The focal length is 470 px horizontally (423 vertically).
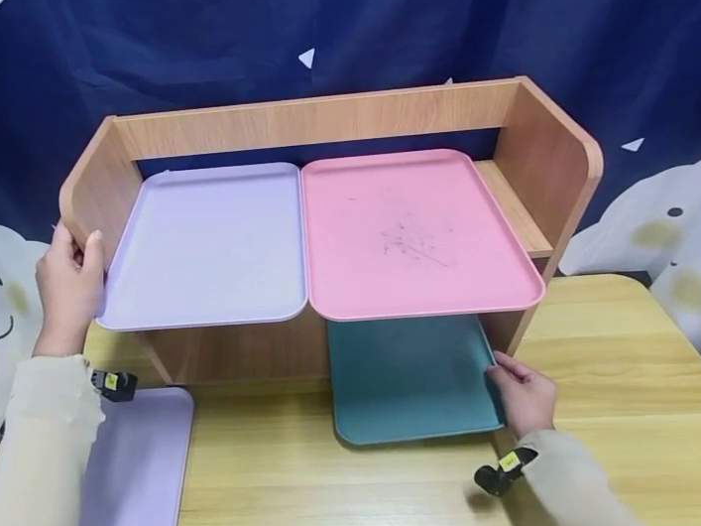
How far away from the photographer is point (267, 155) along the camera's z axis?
63.1 cm

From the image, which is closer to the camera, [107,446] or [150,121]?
[150,121]

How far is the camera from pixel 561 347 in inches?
29.22

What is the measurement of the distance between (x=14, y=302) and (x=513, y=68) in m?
0.770

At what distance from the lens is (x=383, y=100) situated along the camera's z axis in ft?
1.840

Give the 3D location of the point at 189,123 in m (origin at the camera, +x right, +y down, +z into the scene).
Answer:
(-0.196, -0.189, 0.548)

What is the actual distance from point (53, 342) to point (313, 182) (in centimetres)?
37.1

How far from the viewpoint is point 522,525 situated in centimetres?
54.8

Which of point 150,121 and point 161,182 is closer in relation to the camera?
point 150,121

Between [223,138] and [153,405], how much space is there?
1.407 feet

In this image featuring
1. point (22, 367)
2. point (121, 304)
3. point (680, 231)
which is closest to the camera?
point (22, 367)

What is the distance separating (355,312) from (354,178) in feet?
0.803

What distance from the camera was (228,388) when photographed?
0.660 m

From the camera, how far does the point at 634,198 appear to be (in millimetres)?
746

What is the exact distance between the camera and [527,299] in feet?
1.516

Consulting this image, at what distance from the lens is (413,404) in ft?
2.034

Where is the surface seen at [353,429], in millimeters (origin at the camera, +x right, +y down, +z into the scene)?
(3, 243, 612)

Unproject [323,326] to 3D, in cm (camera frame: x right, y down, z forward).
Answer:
(-4.4, 11.0, 72.6)

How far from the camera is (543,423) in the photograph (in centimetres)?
55.0

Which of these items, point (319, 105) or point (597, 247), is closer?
point (319, 105)

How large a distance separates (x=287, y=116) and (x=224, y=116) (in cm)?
7.7

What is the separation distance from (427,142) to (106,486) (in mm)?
644

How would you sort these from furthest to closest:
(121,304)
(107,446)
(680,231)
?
(680,231)
(107,446)
(121,304)
